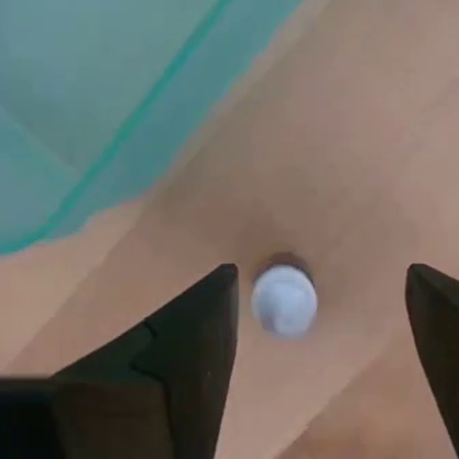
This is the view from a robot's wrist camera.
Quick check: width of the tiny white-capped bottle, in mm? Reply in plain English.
It's about 19 mm across.
